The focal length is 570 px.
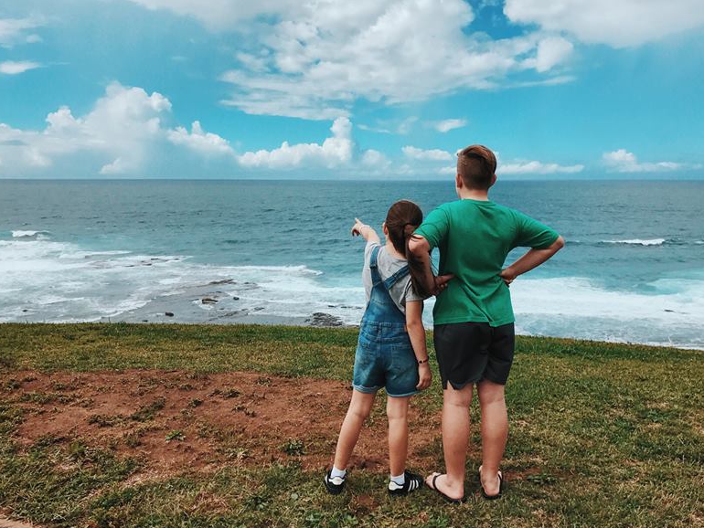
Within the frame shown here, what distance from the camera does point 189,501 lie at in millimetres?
4089

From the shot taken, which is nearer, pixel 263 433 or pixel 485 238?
pixel 485 238

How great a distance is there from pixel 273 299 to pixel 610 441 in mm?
23038

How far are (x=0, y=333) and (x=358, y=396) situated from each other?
922 cm

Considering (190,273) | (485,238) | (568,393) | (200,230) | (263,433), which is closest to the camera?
(485,238)

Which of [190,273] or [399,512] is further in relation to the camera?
[190,273]

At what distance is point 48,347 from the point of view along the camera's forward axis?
30.7ft

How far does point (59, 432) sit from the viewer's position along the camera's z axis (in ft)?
17.5

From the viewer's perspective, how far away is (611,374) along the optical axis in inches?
308

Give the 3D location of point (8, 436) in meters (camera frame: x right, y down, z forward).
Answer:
(-3.07, 1.55, 5.27)

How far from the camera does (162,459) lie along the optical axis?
4.78 metres

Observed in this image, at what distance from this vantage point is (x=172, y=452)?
4.93m

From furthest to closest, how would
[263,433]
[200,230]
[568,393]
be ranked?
[200,230] > [568,393] > [263,433]

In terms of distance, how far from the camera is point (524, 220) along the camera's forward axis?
3789 millimetres

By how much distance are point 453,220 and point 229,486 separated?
257cm

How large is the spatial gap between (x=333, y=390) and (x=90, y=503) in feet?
10.2

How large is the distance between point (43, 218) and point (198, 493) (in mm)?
82292

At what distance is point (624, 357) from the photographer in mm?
10069

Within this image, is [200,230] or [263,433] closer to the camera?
[263,433]

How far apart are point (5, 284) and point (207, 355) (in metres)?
25.1

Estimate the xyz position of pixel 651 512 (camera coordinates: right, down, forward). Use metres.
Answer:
(2.07, 1.71, 3.79)

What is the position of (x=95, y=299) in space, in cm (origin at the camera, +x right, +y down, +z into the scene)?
(-1148, 159, 2625)

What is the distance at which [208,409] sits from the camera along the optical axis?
19.7 feet
